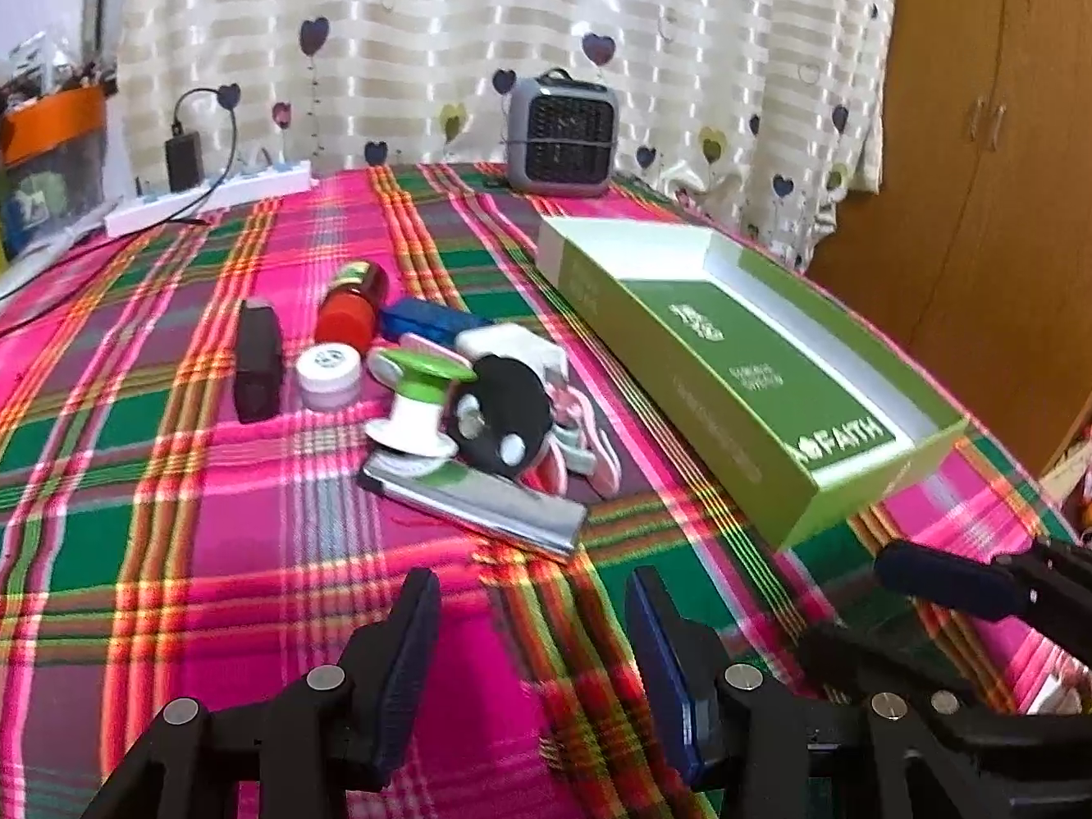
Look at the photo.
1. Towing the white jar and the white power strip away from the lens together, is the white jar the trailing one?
yes
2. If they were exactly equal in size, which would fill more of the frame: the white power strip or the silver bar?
the silver bar
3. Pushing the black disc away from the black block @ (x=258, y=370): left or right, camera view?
right
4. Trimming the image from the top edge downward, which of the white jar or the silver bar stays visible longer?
the silver bar
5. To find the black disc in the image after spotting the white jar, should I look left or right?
right
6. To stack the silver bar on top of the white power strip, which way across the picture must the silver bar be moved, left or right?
left
